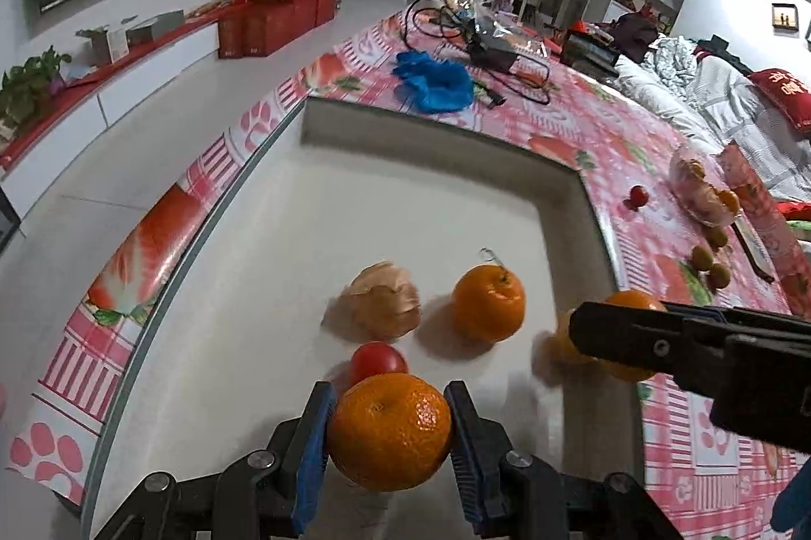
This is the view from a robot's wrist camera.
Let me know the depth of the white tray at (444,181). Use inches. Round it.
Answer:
9
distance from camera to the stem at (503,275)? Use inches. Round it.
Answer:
6
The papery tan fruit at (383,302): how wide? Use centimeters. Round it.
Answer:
3
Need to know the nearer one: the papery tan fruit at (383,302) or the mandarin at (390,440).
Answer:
mandarin
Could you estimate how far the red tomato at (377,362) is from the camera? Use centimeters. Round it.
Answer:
13
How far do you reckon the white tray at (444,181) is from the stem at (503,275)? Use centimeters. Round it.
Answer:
11
